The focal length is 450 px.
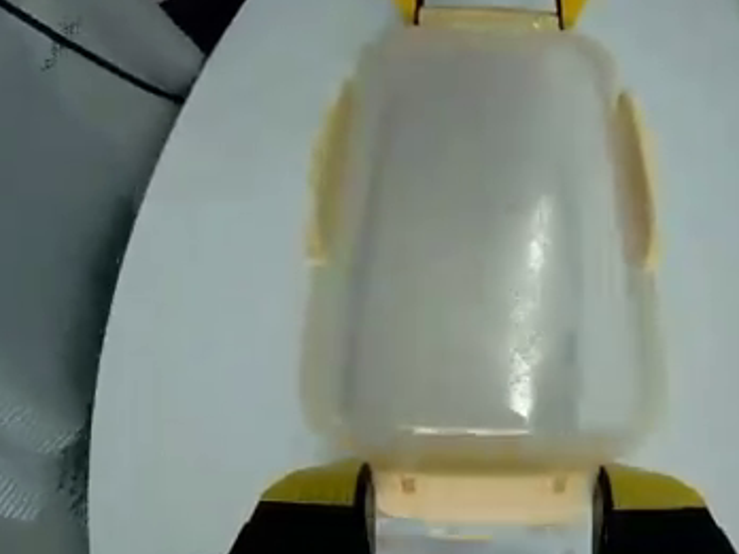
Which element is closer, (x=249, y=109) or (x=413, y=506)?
(x=413, y=506)

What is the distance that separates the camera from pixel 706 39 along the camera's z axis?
261 mm

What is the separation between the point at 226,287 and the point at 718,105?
1.156 ft

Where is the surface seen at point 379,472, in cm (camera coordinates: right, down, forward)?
(0.1, 5.0, 10.9)

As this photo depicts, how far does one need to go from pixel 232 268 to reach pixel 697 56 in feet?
1.212

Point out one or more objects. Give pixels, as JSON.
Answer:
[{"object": "side latches", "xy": [636, 179]}]

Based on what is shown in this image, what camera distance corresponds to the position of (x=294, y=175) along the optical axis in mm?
253

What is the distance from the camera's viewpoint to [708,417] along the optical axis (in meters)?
0.178

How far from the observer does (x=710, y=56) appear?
0.254 metres

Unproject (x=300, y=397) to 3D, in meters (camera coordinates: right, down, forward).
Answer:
(-0.035, 0.058, 0.212)

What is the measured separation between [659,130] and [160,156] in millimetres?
338

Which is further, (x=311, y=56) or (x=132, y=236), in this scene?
(x=311, y=56)

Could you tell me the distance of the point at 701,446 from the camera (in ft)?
0.570

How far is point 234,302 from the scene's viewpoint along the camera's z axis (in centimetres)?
23.4

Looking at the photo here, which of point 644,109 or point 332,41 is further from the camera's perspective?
point 332,41

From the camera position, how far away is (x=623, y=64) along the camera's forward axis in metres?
0.255

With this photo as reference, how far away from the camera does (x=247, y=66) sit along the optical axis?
0.292 metres

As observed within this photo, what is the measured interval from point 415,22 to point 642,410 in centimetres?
21.1
